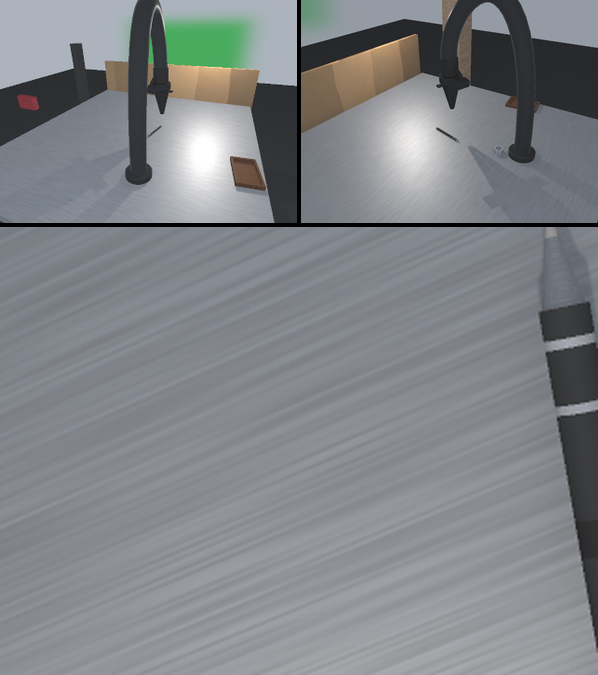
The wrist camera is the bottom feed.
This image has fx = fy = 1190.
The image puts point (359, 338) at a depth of 21.1 cm.
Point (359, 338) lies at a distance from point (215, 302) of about 2.6 cm.
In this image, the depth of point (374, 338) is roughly 21.1 cm.
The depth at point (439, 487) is 21.2 cm.
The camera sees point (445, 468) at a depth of 21.2 cm.
